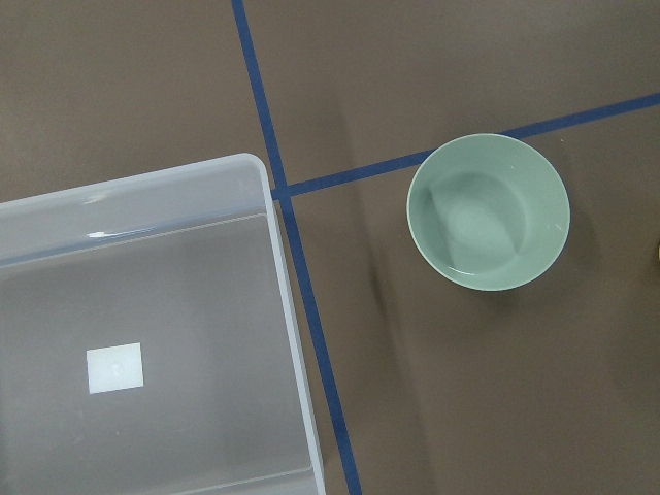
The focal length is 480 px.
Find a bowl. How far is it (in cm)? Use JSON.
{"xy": [489, 208], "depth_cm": 40.3}
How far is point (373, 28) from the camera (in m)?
0.43
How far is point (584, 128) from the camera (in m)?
0.41
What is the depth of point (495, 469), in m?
0.37
